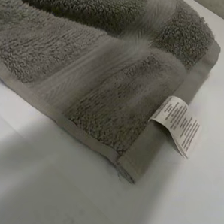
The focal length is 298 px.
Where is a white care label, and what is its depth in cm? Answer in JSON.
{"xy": [178, 125], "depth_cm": 23.7}
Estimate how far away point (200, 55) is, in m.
0.316
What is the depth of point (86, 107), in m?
0.210
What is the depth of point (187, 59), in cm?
31.6
